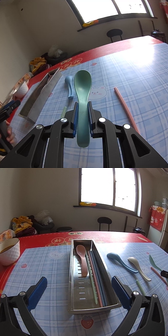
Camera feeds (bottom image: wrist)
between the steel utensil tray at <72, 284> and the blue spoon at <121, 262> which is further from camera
blue spoon
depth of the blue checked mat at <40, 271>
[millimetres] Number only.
220
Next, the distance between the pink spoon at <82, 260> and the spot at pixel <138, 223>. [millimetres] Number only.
1916
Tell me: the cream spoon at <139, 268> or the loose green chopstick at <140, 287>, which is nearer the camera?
loose green chopstick
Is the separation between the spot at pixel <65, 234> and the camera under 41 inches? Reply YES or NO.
YES
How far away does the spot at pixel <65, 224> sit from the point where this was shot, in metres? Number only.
1.17
